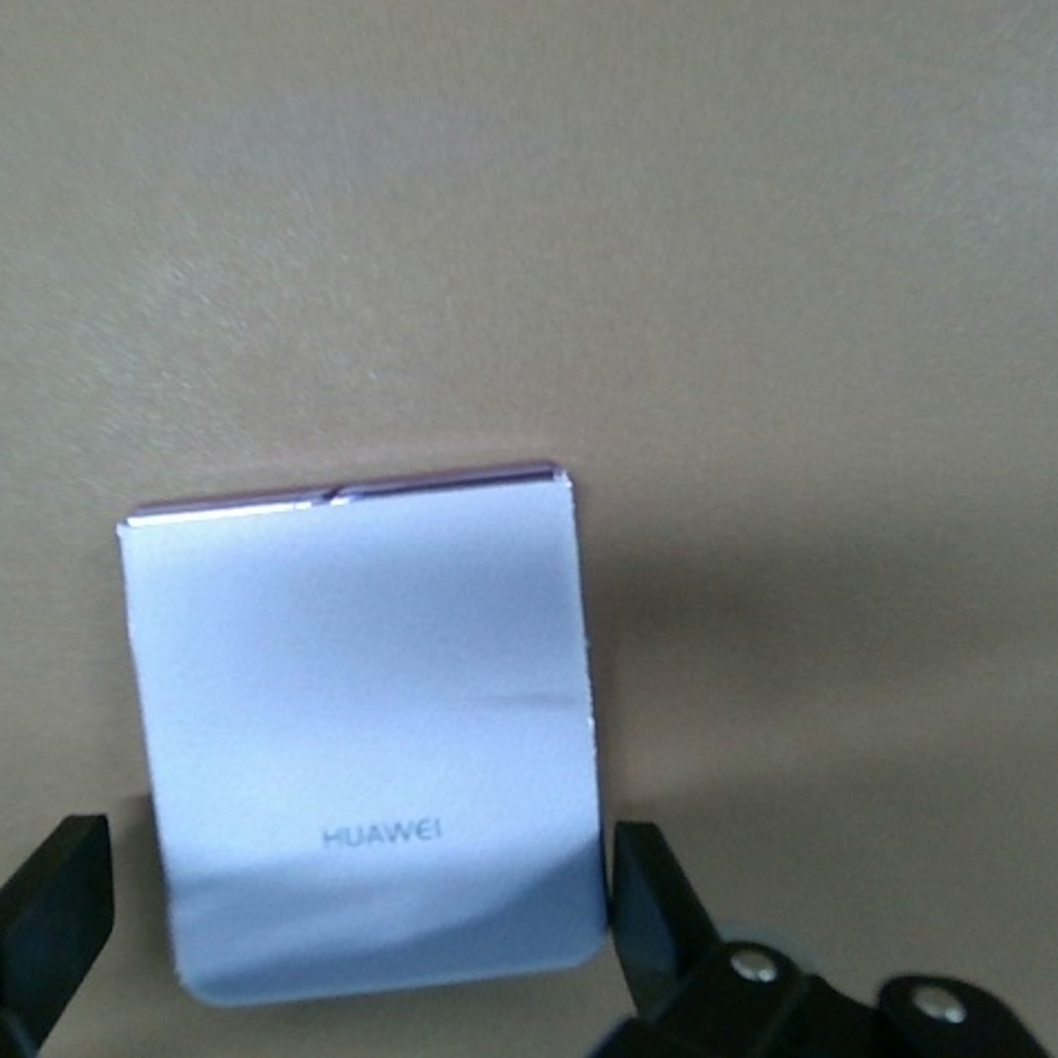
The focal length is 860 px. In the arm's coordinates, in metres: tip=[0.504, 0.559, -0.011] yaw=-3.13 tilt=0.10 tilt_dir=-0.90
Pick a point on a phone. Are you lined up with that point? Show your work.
Phone: at (360, 730)
Going straight down, the gripper lands at: (370, 842)
Error right in the image ≈ 0.000 m
Error up in the image ≈ 0.027 m
Image right, in the arm's axes = (cos(yaw), sin(yaw)) = (cos(-3.13), sin(-3.13)) = (-1.000, -0.012)
Image up, in the arm's axes = (-sin(yaw), cos(yaw)) = (0.012, -1.000)
Move = error right × image right + error up × image up = 0.000 × (-1.000, -0.012) + 0.027 × (0.012, -1.000) = (0.000, -0.027) m
Goal = tip + move = (0.504, 0.559) + (0.000, -0.027) = (0.504, 0.532) m
Distance to move = √(0.000² + (-0.027)²) = 0.027 m
Lined up (within 0.02 m)? 0.027 ≥ 0.02, so no
